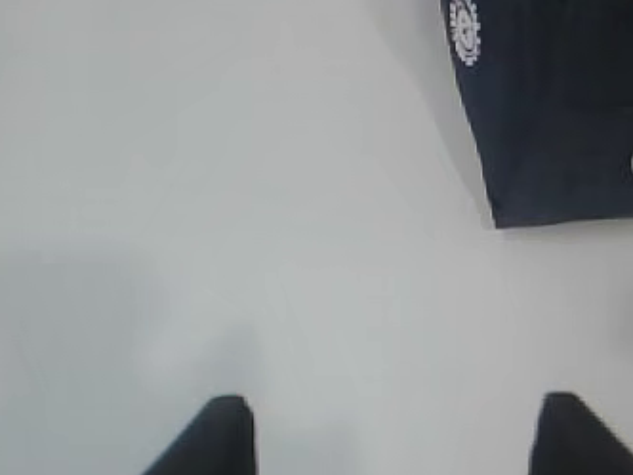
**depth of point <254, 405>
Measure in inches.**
Approximately 14.9 in.

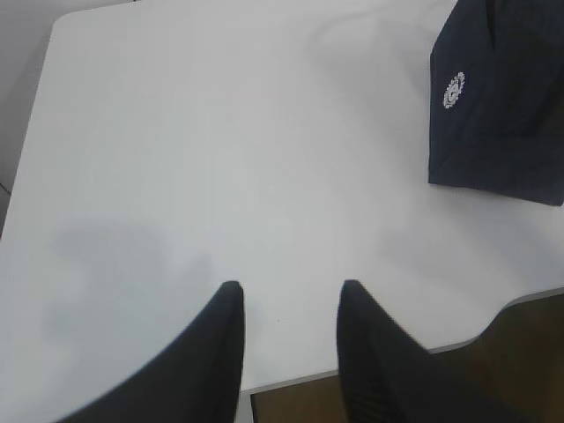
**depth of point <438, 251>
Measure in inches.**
Approximately 14.9 in.

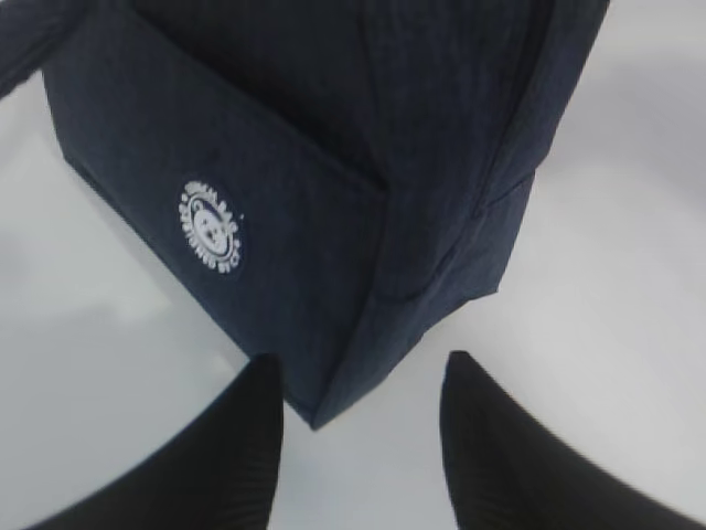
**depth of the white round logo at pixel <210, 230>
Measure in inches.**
Approximately 7.0 in.

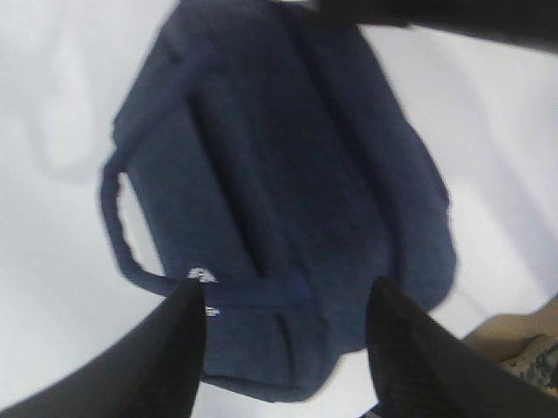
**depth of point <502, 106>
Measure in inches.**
Approximately 19.2 in.

